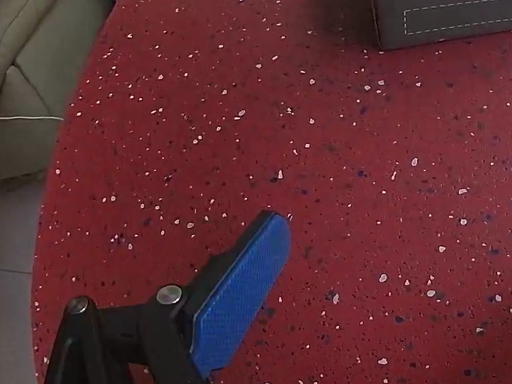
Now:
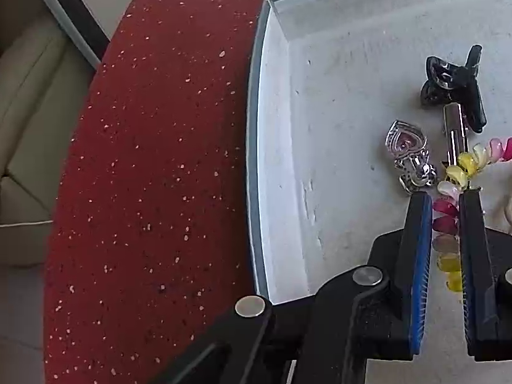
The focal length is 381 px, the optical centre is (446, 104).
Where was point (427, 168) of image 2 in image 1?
out of view
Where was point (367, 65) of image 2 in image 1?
out of view
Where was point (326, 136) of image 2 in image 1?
out of view
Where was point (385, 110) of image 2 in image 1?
out of view
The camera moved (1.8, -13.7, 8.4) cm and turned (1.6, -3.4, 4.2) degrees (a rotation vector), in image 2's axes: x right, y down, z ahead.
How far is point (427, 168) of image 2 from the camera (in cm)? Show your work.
Same point in image 1: out of view, so can't triangulate
Depth: about 15.4 cm
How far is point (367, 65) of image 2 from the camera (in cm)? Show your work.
Same point in image 1: out of view, so can't triangulate
Depth: about 19.6 cm
